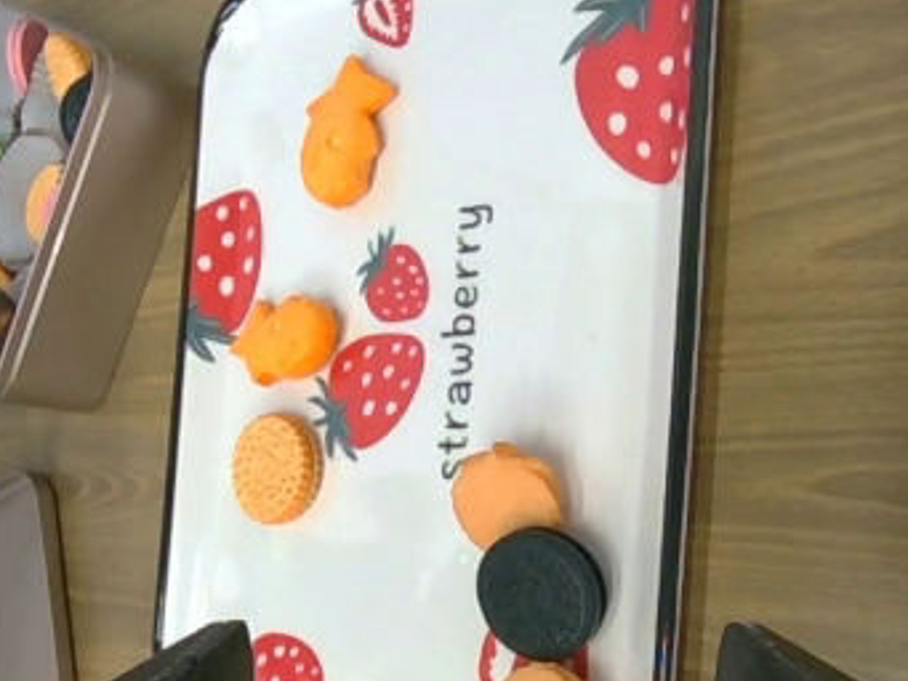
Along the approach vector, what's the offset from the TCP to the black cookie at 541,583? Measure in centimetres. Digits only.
11.4
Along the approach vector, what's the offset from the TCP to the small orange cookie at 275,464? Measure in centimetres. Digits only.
20.8
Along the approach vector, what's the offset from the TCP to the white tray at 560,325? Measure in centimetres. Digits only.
20.1
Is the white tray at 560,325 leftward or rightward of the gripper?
right
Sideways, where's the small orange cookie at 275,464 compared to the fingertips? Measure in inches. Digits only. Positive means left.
+3.5
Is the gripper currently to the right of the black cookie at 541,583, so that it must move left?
no
